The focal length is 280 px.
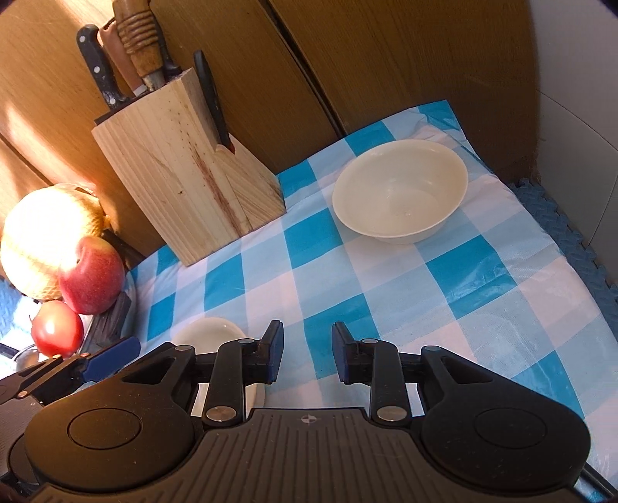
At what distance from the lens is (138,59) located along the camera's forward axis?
0.553 ft

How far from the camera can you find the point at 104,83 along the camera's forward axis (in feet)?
0.638

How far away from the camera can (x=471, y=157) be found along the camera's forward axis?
0.839 ft

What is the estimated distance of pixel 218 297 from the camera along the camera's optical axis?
308 millimetres

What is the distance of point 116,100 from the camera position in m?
0.213

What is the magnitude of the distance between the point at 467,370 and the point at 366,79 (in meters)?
0.341

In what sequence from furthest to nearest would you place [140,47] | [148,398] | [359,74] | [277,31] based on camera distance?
[359,74]
[277,31]
[140,47]
[148,398]

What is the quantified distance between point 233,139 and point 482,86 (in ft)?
1.197

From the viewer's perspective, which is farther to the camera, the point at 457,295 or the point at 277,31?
the point at 277,31

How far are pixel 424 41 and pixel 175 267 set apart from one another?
45.5 cm

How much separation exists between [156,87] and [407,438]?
0.288 meters

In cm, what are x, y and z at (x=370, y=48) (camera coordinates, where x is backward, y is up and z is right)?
(-26.7, 24.9, 7.4)

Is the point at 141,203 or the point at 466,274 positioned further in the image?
the point at 141,203

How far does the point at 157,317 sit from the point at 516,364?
0.395 meters

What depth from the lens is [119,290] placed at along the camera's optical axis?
27.3 cm

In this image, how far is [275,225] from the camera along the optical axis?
1.086ft

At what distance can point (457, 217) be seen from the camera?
227mm

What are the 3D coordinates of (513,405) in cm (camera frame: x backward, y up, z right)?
(-5.0, -3.5, 5.0)

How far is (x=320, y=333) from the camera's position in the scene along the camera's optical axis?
22.9 cm

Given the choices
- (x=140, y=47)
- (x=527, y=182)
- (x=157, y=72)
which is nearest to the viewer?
(x=140, y=47)

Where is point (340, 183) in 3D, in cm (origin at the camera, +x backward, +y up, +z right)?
(-25.3, 7.0, 3.0)

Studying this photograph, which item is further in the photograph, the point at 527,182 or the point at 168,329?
the point at 527,182

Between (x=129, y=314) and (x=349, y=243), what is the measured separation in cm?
29.7
